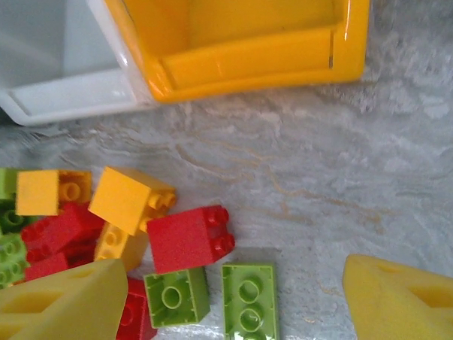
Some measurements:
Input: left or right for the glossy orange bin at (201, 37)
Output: Left.
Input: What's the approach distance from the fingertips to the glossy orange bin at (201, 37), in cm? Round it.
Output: 16 cm.
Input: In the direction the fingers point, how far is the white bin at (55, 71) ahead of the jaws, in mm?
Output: 180 mm.
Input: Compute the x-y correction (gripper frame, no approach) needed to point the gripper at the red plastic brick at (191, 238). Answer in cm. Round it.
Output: Left: 2 cm and down: 4 cm.
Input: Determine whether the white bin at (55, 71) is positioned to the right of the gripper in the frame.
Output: No.
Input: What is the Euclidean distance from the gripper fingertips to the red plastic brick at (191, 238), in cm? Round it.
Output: 8 cm.
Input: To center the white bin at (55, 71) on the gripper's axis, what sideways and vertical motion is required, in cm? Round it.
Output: Left: 15 cm and up: 4 cm.
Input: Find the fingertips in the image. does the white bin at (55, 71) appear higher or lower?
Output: Higher.
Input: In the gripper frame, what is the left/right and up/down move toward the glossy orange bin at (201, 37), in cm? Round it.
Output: Left: 2 cm and up: 6 cm.
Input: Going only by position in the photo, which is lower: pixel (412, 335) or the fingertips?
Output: Pixel (412, 335).
